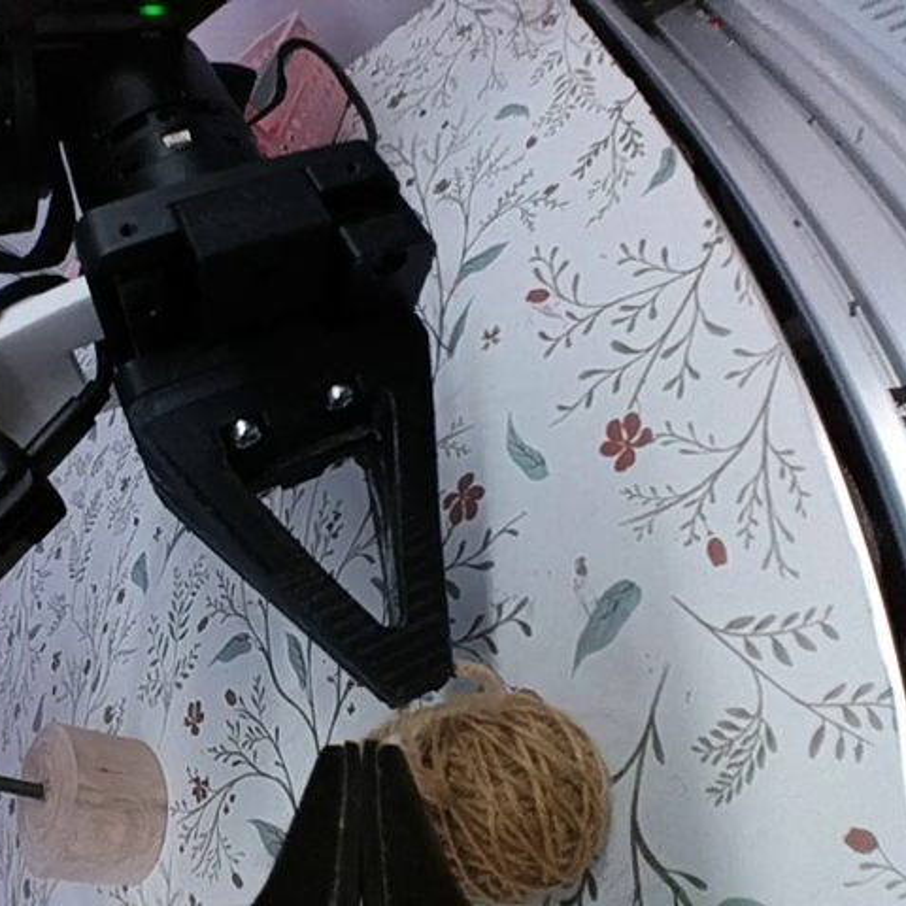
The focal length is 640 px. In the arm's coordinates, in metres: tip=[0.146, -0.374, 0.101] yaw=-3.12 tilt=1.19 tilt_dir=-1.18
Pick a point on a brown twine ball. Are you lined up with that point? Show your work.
Brown twine ball: pixel (512, 782)
Spot straight below the gripper: (512, 779)
Error right in the image ≈ 0.000 m
Error up in the image ≈ 0.000 m
Image right, in the arm's axes = (cos(yaw), sin(yaw)) = (cos(-3.12), sin(-3.12)) = (-1.000, -0.022)
Image up, in the arm's axes = (-sin(yaw), cos(yaw)) = (0.022, -1.000)
Move = error right × image right + error up × image up = 0.000 × (-1.000, -0.022) + 0.000 × (0.022, -1.000) = (0.000, 0.000) m
Target = tip + move = (0.146, -0.374) + (0.000, 0.000) = (0.146, -0.374) m
Distance to move = √(0.000² + 0.000²) = 0.000 m
Lined up (within 0.02 m)? 0.000 < 0.02, so yes
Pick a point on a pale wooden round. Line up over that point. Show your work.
Pale wooden round: pixel (97, 829)
Spot straight below the gripper: (512, 779)
Error right in the image ≈ -0.211 m
Error up in the image ≈ -0.018 m
Image right, in the arm's axes = (cos(yaw), sin(yaw)) = (cos(-3.12), sin(-3.12)) = (-1.000, -0.022)
Image up, in the arm's axes = (-sin(yaw), cos(yaw)) = (0.022, -1.000)
Move = error right × image right + error up × image up = -0.211 × (-1.000, -0.022) + (-0.018) × (0.022, -1.000) = (0.211, 0.023) m
Target = tip + move = (0.146, -0.374) + (0.211, 0.023) = (0.357, -0.351) m
Distance to move = √(0.211² + 0.023²) = 0.212 m
Lined up before moving (within 0.02 m)? 0.212 ≥ 0.02, so no
